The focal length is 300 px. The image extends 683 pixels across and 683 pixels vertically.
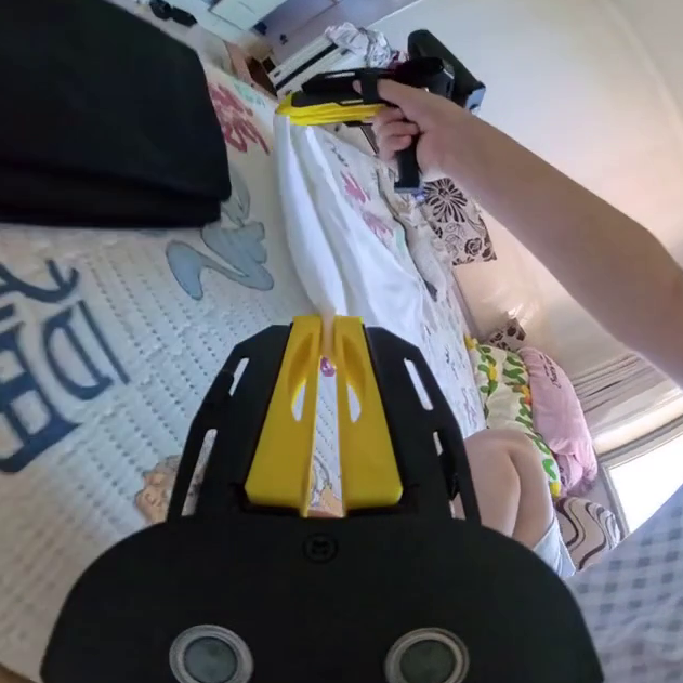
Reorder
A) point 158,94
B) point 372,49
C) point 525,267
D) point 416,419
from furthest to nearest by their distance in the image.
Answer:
point 525,267, point 372,49, point 158,94, point 416,419

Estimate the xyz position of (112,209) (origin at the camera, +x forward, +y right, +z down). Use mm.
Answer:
(106, -106, -58)

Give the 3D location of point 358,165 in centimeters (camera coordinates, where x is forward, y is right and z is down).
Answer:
(76.3, 5.3, -49.5)

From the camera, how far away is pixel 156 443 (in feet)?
0.36

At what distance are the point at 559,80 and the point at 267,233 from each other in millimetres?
2233

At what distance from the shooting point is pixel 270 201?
0.856 ft

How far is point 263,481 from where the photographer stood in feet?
0.21

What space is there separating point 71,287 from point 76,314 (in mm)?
12

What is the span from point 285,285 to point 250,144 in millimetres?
167

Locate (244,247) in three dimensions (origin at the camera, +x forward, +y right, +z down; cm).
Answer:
(21.1, -7.3, -6.9)

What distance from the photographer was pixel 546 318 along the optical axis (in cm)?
180.3

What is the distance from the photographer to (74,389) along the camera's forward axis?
0.09 m

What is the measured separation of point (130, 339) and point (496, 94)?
214.9cm

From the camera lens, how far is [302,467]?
0.07 m

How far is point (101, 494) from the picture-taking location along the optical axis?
0.265ft

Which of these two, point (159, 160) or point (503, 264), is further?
point (503, 264)

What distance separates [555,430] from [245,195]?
4.691 feet

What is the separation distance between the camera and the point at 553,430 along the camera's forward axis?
3.628 ft

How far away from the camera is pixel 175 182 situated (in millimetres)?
130

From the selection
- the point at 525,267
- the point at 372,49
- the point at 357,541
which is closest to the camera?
the point at 357,541

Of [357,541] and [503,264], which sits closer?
[357,541]

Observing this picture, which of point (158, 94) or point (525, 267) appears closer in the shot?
point (158, 94)

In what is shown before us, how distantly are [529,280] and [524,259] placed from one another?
0.491 feet
